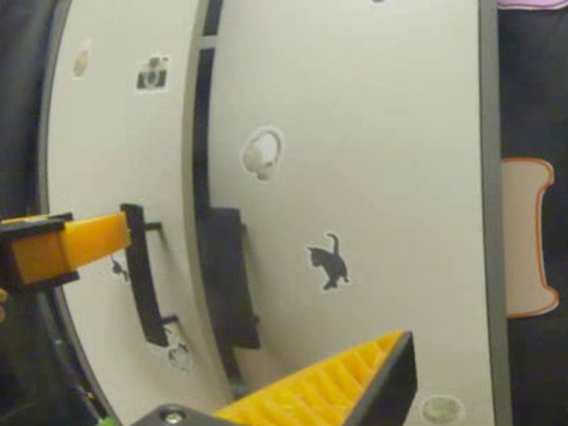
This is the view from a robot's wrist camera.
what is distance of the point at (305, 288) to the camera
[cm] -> 43.4 centimetres
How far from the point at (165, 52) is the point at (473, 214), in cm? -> 36.7 centimetres
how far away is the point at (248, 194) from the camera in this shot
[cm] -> 44.1 centimetres
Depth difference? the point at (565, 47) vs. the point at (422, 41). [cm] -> 22.1 centimetres
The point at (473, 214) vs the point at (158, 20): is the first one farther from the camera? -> No
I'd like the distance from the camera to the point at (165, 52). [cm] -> 45.0 centimetres
